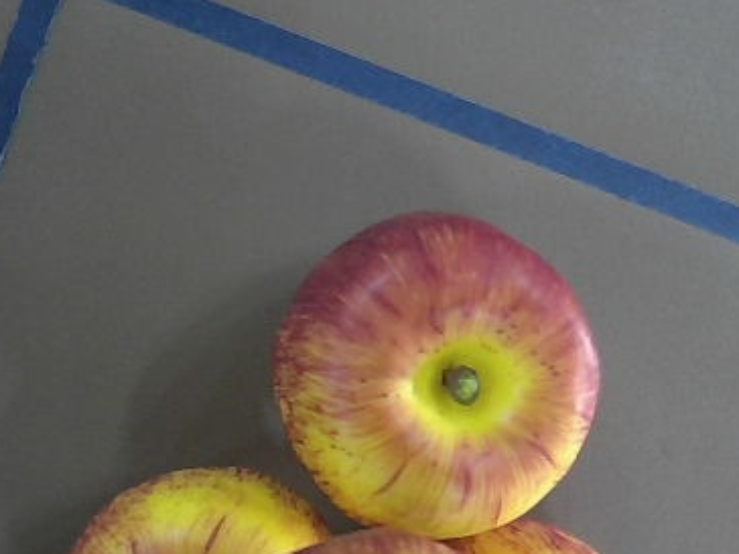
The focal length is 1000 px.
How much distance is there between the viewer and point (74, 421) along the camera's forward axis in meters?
0.257

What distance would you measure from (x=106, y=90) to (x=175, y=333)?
0.216 feet

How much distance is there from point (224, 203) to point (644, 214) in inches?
4.55

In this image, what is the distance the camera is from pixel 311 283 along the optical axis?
0.213 meters

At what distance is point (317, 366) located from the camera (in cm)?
20.1

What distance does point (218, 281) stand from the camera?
0.262 m

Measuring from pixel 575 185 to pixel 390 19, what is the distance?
0.068m

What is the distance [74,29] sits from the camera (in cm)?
25.8

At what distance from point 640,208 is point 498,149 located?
1.71 inches

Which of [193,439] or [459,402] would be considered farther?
[193,439]

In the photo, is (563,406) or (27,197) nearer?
(563,406)

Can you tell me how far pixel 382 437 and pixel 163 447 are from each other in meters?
0.085

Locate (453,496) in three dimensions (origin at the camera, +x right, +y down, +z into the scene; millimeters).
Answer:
(17, 44, 198)

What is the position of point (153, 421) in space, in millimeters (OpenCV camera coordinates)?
(-56, 37, 259)

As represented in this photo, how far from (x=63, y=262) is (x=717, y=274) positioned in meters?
0.178

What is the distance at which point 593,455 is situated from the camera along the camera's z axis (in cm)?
27.4

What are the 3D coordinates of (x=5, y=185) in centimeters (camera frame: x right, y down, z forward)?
(-9.4, -2.4, 25.6)

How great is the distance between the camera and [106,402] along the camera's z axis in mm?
258

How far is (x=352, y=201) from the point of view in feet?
0.872

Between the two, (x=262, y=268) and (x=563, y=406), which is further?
(x=262, y=268)

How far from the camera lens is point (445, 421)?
0.653ft
